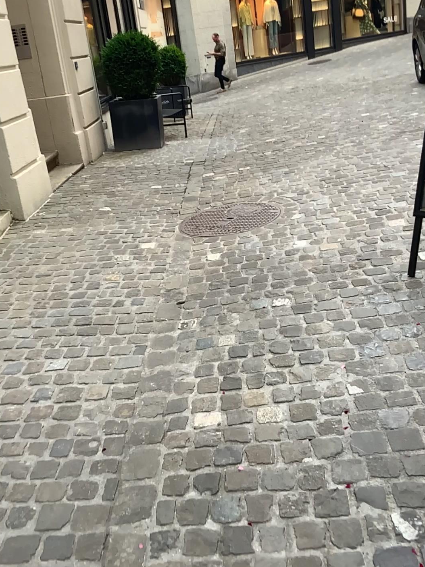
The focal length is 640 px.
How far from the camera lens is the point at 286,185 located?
469cm

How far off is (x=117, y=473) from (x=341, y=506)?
2.31ft

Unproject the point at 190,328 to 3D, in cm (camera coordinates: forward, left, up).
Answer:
(288, 10, -20)

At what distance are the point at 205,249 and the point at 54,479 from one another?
1926 mm

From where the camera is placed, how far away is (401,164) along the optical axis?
4665 millimetres

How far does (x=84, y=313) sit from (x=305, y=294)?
1.07m

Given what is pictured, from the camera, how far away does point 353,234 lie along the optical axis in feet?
11.7

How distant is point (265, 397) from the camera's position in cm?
231

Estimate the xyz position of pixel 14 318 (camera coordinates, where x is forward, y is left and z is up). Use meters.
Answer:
(3.17, 0.98, -0.17)

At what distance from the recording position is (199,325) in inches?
114

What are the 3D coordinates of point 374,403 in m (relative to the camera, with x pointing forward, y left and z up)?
(2.16, -0.53, -0.39)

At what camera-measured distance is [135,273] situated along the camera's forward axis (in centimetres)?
356

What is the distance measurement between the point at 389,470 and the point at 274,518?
1.20ft

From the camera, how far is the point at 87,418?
235cm

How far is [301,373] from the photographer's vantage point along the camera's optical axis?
2.39 metres

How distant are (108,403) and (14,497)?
503 millimetres

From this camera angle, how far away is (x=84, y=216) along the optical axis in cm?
467
